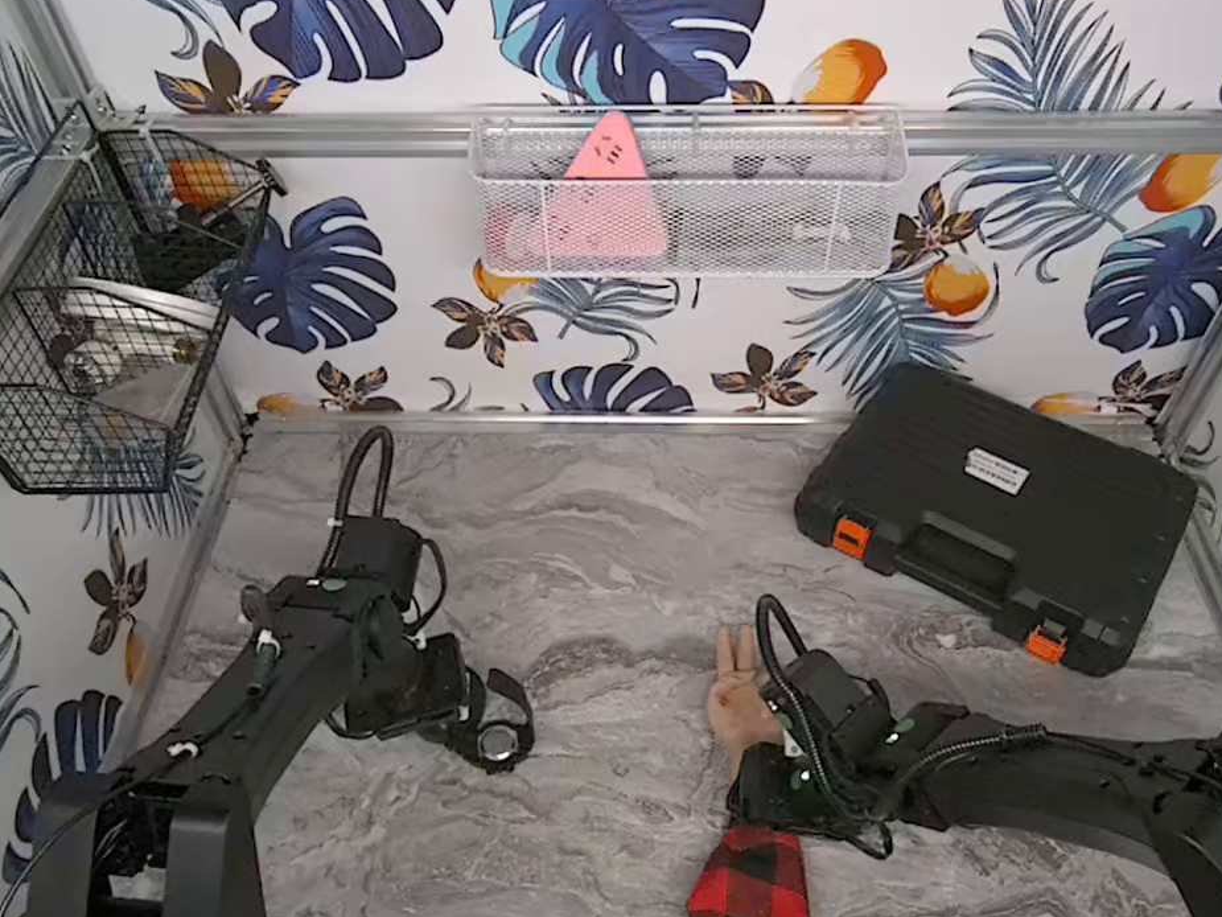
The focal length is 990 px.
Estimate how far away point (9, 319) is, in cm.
78.2
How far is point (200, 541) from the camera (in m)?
1.177
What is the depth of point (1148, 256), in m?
1.092
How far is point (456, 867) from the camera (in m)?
0.889
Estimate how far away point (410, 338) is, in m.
1.195
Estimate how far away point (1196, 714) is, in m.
0.991
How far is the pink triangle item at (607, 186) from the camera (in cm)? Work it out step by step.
Real size ≈ 13.3 cm
Edge pixels: (607, 114), (607, 258)
Size in pixels = 258 - 114 = 144 px
Depth = focal length · real size / size in pixels = 990 · 13.3 / 144 = 91.4 cm
